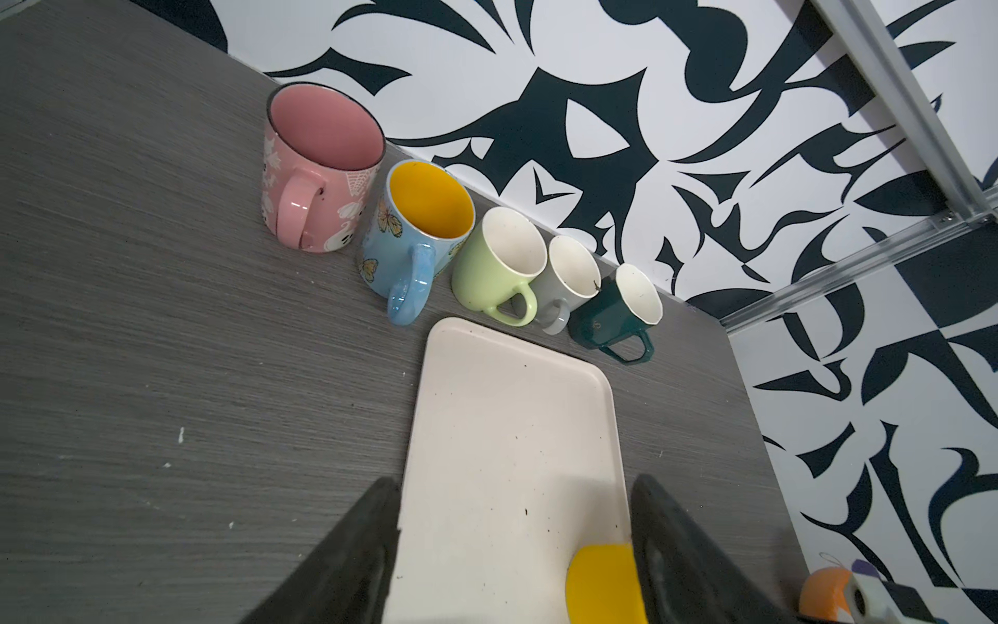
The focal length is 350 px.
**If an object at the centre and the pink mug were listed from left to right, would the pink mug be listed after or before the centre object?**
before

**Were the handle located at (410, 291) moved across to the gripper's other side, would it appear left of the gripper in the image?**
no

